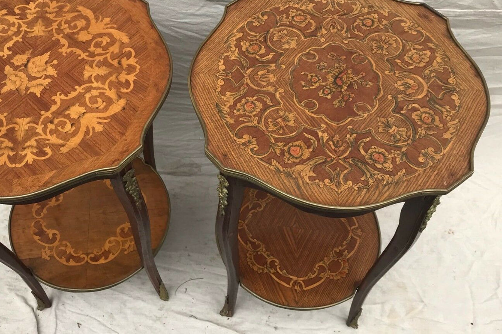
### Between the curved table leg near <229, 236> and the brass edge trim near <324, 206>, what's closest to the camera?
The brass edge trim

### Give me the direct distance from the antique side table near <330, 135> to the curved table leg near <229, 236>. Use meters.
0.285 m

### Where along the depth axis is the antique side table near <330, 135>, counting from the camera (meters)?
0.988 m

